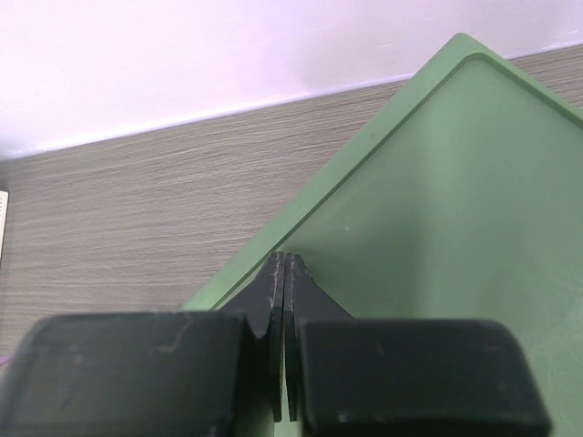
Can you tell how far point 299,336 is from the camera? In cm, please. -> 4.2 centimetres
Let me know the depth of point 23,189. In cm, please. -> 50.5 centimetres
Compute the depth of point 279,276 in camera coordinates. In cm, please. -> 11.4 centimetres
Distance from camera: which is greater, point 294,229 or point 568,26? -> point 568,26
How far away does point 381,317 sit from the point where this was shot? In cm, please. -> 14.7 centimetres
Would you say point 502,190 lies more than 7 centimetres from where the camera is? Write 1 for yes and 0 for no. -> 1
